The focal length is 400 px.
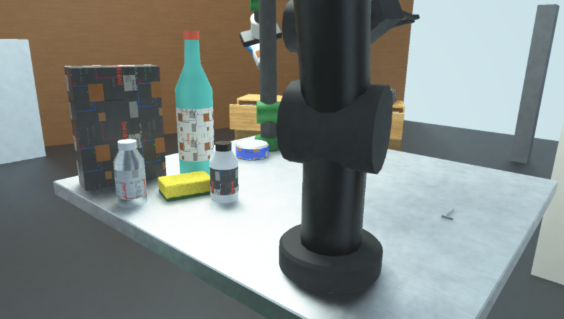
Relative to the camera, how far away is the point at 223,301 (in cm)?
156.9

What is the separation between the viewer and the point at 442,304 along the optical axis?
1.485 ft

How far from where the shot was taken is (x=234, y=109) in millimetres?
1997

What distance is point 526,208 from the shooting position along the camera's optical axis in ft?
2.386

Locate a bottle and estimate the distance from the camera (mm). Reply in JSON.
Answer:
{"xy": [194, 111], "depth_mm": 812}

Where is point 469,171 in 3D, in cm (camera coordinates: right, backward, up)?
(44.0, -94.0, -2.7)

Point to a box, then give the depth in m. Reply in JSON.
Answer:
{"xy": [115, 117], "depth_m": 0.778}

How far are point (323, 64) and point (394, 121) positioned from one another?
1.513 meters

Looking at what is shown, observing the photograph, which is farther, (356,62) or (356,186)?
(356,186)

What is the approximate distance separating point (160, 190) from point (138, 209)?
74mm

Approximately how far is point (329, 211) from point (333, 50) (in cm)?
18.3

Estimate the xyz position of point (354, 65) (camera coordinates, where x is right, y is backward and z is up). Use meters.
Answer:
(0.073, -0.405, 0.095)

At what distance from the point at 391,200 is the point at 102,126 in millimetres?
565

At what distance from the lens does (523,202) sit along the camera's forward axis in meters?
0.755

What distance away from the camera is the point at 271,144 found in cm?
107.2

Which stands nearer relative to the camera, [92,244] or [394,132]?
[394,132]

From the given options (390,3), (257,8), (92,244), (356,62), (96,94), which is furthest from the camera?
(92,244)

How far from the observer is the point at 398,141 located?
192.8 cm

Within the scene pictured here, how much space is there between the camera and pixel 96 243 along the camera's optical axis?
6.566ft
